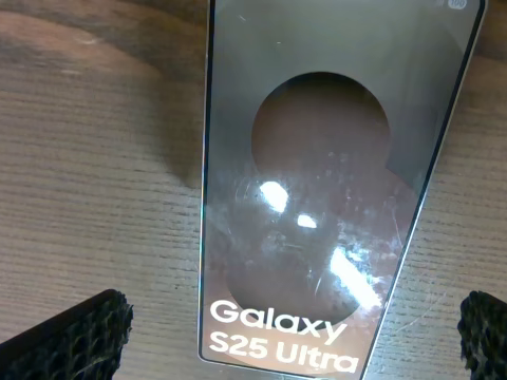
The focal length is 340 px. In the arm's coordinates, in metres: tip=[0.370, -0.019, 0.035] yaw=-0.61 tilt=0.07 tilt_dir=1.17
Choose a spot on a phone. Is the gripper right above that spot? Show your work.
Phone: pixel (335, 75)
Spot straight below the gripper: (296, 245)
Offset right in the image ≈ 0.011 m
Offset up in the image ≈ 0.060 m
Image right, in the arm's axes = (cos(yaw), sin(yaw)) = (cos(-0.61), sin(-0.61)) = (0.820, -0.573)
Image up, in the arm's axes = (-sin(yaw), cos(yaw)) = (0.573, 0.820)
Move = offset right * image right + offset up * image up = 0.011 * (0.820, -0.573) + 0.060 * (0.573, 0.820) = (0.043, 0.043) m
Target = tip + move = (0.370, -0.019) + (0.043, 0.043) = (0.413, 0.024) m
Distance to move = sqrt(0.043^2 + 0.043^2) = 0.061 m
Lined up (within 0.02 m)? 0.061 >= 0.02, so no
